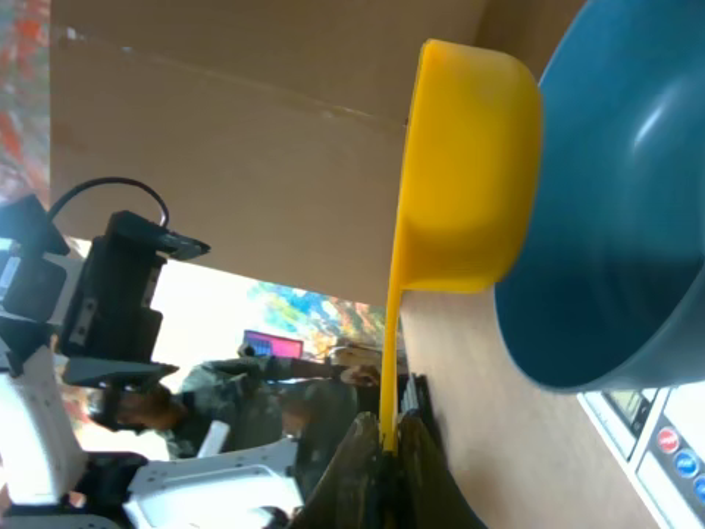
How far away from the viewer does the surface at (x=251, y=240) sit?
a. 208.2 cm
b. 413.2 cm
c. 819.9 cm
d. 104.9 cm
d. 104.9 cm

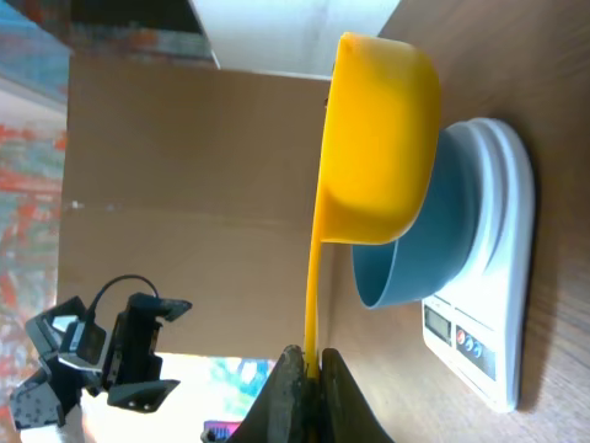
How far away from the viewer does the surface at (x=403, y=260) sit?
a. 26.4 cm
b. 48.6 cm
a. 26.4 cm

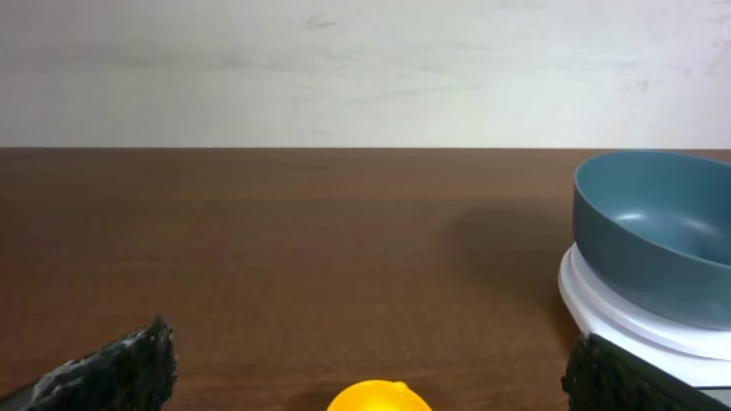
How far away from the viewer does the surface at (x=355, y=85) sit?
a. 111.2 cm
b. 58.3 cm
b. 58.3 cm

